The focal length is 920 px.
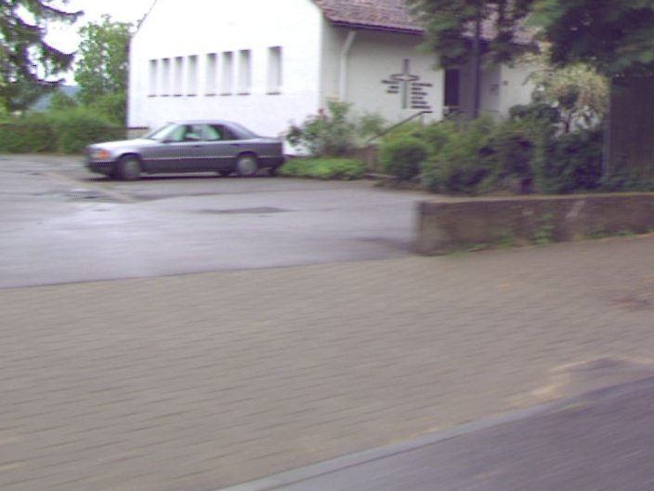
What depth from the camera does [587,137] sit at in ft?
49.0

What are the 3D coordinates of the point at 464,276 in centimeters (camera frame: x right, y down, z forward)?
(127, 28, 853)

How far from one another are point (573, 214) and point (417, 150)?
29.0 feet

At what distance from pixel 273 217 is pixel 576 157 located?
16.6ft

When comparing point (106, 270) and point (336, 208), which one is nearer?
point (106, 270)

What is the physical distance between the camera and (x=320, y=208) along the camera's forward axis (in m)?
14.6

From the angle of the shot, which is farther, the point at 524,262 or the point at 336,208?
the point at 336,208

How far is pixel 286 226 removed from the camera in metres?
12.4

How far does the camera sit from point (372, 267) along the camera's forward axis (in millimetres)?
9090

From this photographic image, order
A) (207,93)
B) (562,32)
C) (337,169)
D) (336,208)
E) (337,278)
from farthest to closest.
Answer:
1. (207,93)
2. (337,169)
3. (562,32)
4. (336,208)
5. (337,278)

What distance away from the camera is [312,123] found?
2391 centimetres

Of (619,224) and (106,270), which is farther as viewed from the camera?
(619,224)

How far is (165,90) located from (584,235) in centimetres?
2620

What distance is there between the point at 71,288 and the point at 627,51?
299 inches

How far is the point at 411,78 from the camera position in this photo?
2614 centimetres

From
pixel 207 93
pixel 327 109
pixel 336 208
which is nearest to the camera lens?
pixel 336 208

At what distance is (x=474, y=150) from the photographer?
1838cm

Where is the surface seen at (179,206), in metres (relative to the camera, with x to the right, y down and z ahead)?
(-2.30, -0.62, 15.53)

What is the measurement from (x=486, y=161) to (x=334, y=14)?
8.06 m

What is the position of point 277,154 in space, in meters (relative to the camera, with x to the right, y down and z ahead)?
(-1.22, -2.22, 23.98)

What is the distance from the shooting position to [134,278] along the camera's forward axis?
27.5 ft

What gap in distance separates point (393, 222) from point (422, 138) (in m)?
10.5

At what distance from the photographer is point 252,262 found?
9.19m
